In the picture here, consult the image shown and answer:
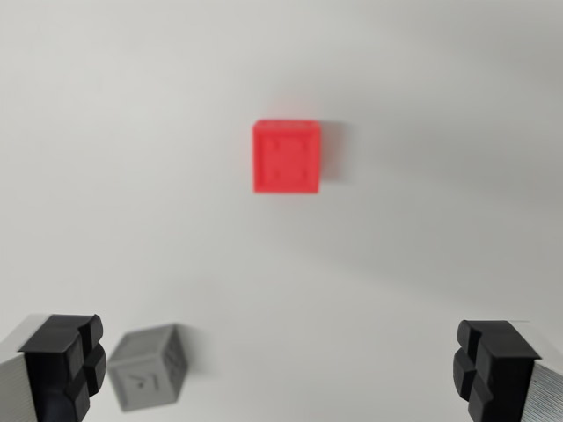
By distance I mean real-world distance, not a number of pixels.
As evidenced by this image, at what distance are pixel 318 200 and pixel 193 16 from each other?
0.627 feet

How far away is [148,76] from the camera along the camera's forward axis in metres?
0.389

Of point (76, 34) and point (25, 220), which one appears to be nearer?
point (76, 34)

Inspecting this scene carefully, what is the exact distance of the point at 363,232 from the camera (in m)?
0.426

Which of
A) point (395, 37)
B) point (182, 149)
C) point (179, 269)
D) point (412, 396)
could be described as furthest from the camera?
point (412, 396)

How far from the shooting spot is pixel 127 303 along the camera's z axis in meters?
0.449

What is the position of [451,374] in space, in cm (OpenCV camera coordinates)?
(17.0, 16.9, 46.8)

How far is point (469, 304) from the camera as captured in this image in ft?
1.464

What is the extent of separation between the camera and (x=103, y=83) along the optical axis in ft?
1.283

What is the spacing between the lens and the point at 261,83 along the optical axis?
0.390m

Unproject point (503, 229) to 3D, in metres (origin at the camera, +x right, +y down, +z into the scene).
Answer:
(0.203, 0.016, 0.424)

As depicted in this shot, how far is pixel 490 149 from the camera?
0.404 m

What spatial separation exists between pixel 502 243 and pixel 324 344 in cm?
20.1

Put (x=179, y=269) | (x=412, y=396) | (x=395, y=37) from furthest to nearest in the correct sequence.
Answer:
(x=412, y=396) → (x=179, y=269) → (x=395, y=37)

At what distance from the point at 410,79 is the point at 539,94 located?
0.114 meters

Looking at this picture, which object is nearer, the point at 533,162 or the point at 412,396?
the point at 533,162

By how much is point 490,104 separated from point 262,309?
0.939ft

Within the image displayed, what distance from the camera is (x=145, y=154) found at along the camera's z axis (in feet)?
1.337

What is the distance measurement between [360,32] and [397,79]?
0.168 feet

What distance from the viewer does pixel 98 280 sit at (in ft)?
1.450

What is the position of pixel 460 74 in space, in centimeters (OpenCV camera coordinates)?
(14.8, -11.9, 38.7)

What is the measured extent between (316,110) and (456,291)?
0.226 m
